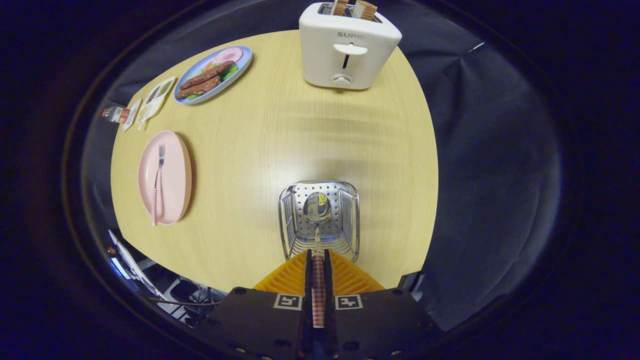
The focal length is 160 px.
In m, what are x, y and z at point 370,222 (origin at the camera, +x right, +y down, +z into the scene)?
(0.080, 0.078, 0.266)

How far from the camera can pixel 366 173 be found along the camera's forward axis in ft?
0.865

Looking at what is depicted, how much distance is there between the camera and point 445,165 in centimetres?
46.6

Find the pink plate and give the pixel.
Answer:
(172,170)

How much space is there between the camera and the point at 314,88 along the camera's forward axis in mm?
249

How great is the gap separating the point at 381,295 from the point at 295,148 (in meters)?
0.245

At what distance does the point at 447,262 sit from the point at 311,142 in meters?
0.577

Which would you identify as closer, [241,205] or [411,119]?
[241,205]

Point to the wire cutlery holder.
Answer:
(295, 220)

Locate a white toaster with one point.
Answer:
[345,50]

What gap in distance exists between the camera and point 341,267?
11.1 cm

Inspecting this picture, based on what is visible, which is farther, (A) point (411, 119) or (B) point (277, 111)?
(A) point (411, 119)

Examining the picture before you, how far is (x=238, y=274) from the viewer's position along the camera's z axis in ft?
0.798

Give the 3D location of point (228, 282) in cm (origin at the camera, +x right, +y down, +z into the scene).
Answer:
(-21.4, 25.3, 24.0)

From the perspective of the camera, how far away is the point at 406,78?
26.4cm

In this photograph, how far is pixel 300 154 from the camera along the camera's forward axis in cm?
25.2

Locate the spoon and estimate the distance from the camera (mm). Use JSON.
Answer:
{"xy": [318, 210], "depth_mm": 240}

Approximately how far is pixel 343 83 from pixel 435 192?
294 millimetres

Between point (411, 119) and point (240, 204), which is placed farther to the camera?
point (411, 119)

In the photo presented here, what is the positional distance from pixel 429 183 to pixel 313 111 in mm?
272

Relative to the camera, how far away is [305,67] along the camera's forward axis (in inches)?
7.28
